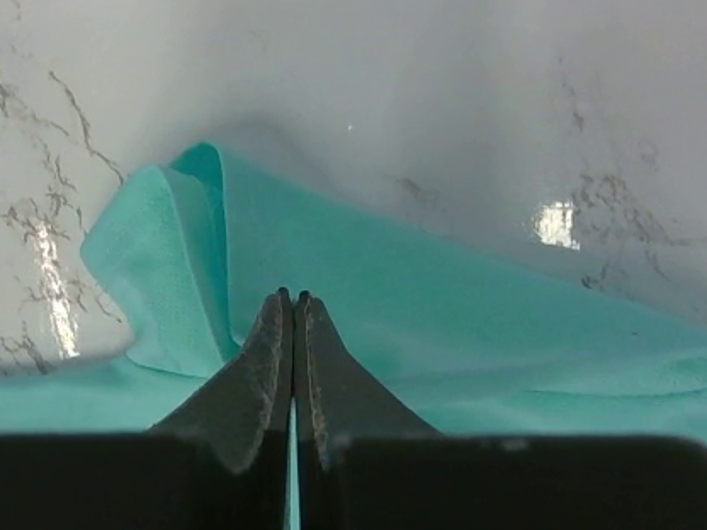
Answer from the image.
Distance between the surface at (141, 253) and the surface at (439, 133) please
10.2 centimetres
Distance between the surface at (206, 7) and the surface at (272, 327) please
11.8 centimetres
Distance between the surface at (434, 279) and the surface at (153, 46) please
11.3 centimetres
Check whether the surface at (206, 7) lies at a greater depth than the surface at (272, 327).
yes
camera to the surface at (434, 279) distance pls
20.4 centimetres
nearer the camera? the surface at (439, 133) or the surface at (136, 311)
the surface at (439, 133)
For this image, determine the depth of the surface at (141, 253).
21.3 centimetres
